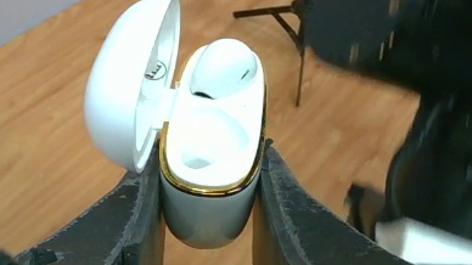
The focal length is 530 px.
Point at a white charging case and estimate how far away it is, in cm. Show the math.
Position in the image: (213, 128)
Edges: (97, 57), (256, 176)
Size in the image = √((256 − 97)² + (176 − 57)²) = 199 px
Physical size ≈ 4.1 cm
Distance = focal length × physical size ÷ size in the image = 530 × 4.1 ÷ 199 = 10.9 cm
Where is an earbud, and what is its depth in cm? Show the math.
Position in the image: (224, 73)
Edges: (195, 68), (257, 68)
Size in the image = 257 − 195 = 62 px
Physical size ≈ 1.5 cm
Distance = focal length × physical size ÷ size in the image = 530 × 1.5 ÷ 62 = 12.8 cm
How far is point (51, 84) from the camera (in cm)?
62.3
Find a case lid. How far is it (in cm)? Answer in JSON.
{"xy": [130, 91], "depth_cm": 10.3}
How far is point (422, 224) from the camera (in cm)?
21.6
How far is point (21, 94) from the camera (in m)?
0.609
